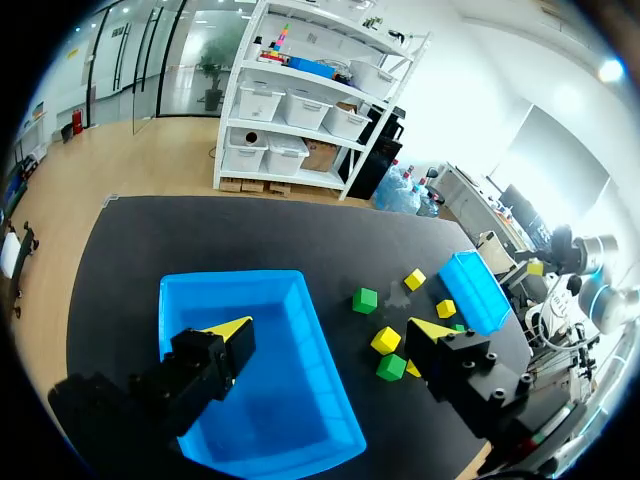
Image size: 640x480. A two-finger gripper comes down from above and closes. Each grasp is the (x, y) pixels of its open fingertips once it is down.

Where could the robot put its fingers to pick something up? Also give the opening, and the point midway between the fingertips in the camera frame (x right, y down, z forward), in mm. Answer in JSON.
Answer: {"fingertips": [[370, 332], [394, 352]], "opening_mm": 54, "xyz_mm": [84, 156, 300]}

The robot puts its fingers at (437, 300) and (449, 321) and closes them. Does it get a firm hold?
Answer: Yes

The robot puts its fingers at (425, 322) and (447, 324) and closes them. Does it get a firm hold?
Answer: No

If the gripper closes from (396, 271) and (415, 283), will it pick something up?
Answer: No

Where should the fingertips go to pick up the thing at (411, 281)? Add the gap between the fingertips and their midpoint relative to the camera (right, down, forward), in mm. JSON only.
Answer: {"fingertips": [[402, 276], [421, 286]], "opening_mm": 54, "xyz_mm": [177, 81, 424]}

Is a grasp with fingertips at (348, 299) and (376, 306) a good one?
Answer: Yes

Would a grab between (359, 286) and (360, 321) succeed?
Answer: Yes

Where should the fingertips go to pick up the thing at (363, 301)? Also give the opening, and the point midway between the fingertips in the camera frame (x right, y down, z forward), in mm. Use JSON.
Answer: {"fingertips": [[342, 306], [379, 299]], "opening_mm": 79, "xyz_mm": [55, 98, 340]}

